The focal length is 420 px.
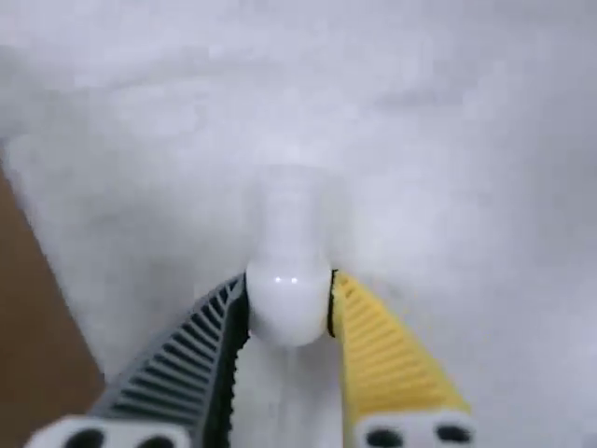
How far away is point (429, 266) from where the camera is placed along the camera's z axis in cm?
13.7

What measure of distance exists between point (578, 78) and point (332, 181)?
71mm

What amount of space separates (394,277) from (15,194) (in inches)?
4.65

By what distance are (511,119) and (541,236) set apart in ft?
0.13

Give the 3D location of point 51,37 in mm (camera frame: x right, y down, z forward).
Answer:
(-62, -47, 106)

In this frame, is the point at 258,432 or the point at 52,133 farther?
the point at 258,432

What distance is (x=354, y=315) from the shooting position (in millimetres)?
110

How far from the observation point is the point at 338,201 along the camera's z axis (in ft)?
0.42

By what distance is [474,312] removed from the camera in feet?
0.48

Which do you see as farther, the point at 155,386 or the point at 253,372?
the point at 253,372

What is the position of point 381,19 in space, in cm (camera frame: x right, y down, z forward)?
(2.1, -5.2, 10.6)

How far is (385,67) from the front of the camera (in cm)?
11.1

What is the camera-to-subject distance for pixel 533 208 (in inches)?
5.08

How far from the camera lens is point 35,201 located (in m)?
0.12

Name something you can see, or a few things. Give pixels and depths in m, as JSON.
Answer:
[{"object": "white table", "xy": [448, 112], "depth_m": 0.116}]

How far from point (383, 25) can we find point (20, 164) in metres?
0.11

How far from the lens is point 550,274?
0.457 feet
